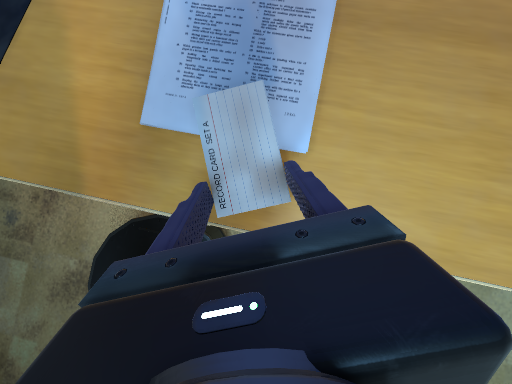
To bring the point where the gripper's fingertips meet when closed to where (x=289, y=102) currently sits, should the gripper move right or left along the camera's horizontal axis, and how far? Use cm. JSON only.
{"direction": "right", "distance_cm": 4.9}

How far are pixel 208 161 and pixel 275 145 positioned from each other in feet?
0.230

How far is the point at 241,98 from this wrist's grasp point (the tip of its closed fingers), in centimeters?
8.7

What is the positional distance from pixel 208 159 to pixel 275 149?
0.226 feet

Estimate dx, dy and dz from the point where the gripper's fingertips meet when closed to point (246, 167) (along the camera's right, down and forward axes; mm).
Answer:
(-1, -15, 3)

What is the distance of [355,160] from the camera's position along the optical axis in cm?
22.2

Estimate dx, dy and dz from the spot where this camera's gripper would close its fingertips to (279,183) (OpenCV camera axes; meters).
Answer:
(0.032, 0.001, 0.000)

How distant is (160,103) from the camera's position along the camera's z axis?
0.236 metres

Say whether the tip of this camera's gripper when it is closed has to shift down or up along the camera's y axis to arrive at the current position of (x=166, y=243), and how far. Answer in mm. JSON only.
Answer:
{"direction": "down", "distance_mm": 37}

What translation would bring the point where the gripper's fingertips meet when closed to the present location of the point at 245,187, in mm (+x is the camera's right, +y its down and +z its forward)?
(-2, 5, 2)

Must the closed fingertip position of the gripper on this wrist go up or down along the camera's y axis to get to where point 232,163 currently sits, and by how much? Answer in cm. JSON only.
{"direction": "up", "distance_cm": 2.0}

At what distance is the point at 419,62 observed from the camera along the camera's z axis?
221 mm

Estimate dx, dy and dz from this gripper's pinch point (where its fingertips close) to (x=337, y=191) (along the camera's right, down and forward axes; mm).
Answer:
(106, 9, 37)

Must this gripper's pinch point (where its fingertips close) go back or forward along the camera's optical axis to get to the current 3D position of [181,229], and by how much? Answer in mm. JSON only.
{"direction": "back", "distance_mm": 73}

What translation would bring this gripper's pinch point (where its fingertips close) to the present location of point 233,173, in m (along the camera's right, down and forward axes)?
(-0.014, -0.009, 0.003)

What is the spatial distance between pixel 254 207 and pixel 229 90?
12.3 centimetres

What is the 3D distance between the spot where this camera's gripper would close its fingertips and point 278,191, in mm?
32

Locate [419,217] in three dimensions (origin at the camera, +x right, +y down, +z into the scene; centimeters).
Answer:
(19.0, 3.0, 21.6)

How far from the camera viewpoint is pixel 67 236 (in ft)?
3.417

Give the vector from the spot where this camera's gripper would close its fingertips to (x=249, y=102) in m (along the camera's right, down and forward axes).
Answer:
(0.002, -0.082, 0.004)
